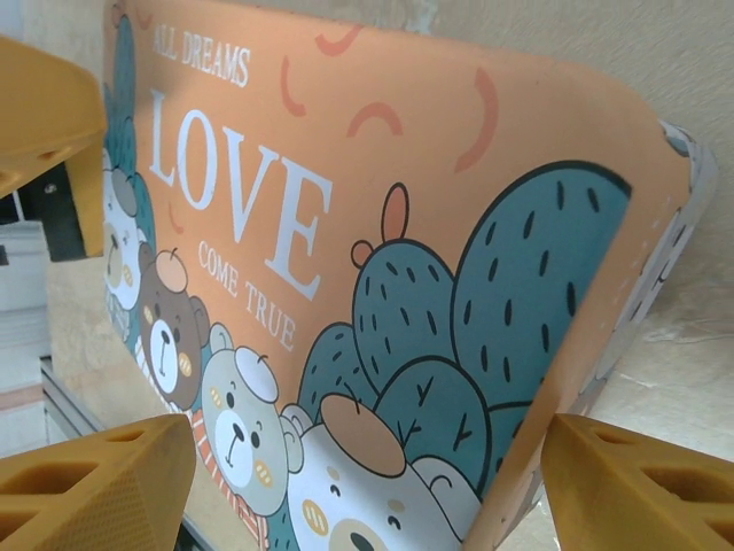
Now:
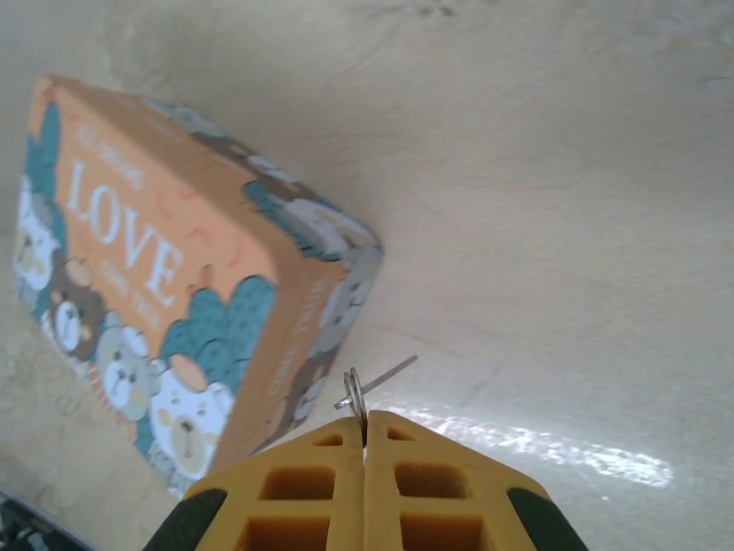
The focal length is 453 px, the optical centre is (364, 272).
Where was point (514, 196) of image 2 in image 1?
out of view
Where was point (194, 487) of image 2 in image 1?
on the gripper
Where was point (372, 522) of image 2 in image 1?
on the gripper
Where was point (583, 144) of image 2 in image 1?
out of view
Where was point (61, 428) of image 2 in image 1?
hidden
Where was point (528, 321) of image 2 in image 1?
out of view
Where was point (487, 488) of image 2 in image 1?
on the gripper
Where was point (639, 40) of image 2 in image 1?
out of view
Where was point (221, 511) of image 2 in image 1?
on the gripper
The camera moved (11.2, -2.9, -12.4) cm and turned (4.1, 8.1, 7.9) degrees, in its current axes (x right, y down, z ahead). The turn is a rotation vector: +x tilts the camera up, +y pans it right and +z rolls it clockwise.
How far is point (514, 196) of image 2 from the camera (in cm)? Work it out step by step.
Same point in image 1: out of view, so can't triangulate
Estimated depth: about 17.1 cm
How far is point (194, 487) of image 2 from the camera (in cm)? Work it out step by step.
Same point in image 1: it moves with the camera, so can't triangulate
Estimated depth: about 6.5 cm
